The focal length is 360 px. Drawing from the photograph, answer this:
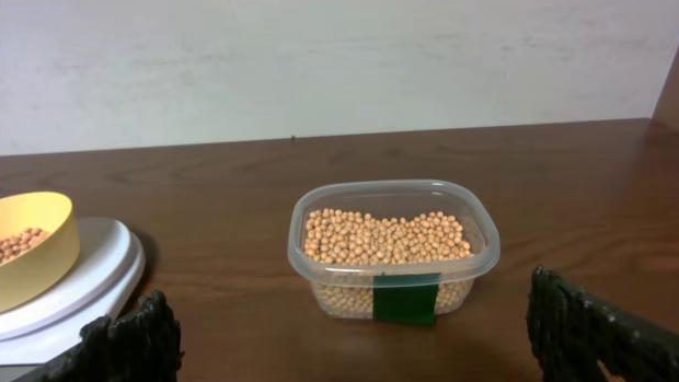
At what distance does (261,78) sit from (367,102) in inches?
6.90

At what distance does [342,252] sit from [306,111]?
36.5 centimetres

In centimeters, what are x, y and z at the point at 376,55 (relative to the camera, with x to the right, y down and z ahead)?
(5.7, -21.0, 54.9)

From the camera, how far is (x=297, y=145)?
1.960ft

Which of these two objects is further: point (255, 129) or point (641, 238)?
point (255, 129)

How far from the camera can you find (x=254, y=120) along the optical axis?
600 millimetres

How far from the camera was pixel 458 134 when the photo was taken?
602 millimetres

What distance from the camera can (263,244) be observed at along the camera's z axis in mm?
381

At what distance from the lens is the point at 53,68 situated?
54.6cm

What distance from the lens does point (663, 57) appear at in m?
0.56

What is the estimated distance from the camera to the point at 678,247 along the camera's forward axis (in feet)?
1.14

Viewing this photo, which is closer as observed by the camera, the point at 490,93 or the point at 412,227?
the point at 412,227

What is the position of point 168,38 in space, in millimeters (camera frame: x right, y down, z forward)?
(-257, -228, 529)

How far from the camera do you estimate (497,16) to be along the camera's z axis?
20.70 inches

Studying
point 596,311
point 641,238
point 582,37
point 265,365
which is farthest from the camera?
point 582,37

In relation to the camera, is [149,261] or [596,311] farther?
[149,261]

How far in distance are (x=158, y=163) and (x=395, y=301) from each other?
461 millimetres

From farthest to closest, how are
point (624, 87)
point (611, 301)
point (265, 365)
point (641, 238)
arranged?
point (624, 87), point (641, 238), point (611, 301), point (265, 365)

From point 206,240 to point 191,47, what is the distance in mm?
318

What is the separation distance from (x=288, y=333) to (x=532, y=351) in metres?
0.23

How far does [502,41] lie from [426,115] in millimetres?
157

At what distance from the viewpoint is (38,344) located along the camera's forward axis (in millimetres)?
261

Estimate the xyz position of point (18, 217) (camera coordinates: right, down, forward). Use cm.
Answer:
(-29.9, 2.4, 32.7)
